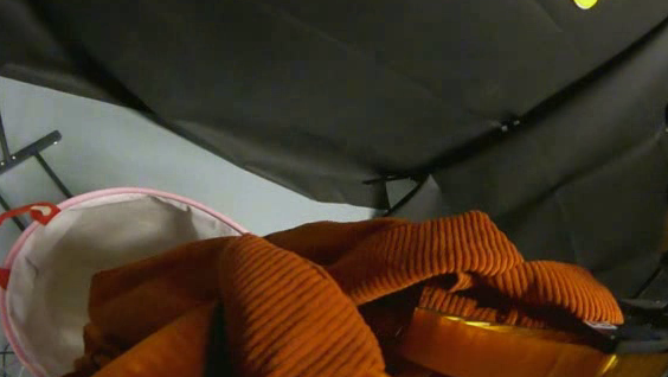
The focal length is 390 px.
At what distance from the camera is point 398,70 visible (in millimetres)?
793

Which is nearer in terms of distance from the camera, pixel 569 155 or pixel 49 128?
pixel 49 128

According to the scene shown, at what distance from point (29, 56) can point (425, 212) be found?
127.2cm

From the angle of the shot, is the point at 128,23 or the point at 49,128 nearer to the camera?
the point at 128,23

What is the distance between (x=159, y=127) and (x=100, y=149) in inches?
7.96

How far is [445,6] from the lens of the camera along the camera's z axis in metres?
0.63

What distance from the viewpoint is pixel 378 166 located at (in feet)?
3.86

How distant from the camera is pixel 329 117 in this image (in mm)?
952

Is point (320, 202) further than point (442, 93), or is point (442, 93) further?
point (320, 202)

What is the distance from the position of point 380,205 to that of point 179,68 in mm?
887

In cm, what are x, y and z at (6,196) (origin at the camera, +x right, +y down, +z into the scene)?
(-79.0, 5.9, 67.9)

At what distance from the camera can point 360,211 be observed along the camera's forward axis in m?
1.37

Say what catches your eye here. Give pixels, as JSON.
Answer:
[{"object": "hamper", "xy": [51, 269]}, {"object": "orange sweater", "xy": [310, 292]}]

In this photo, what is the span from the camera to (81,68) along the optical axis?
746 mm

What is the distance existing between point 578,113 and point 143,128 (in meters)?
1.27

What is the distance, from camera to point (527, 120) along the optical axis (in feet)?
3.24

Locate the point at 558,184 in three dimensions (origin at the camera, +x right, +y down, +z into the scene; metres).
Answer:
(0.657, 0.015, 0.966)

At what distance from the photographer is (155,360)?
94 millimetres
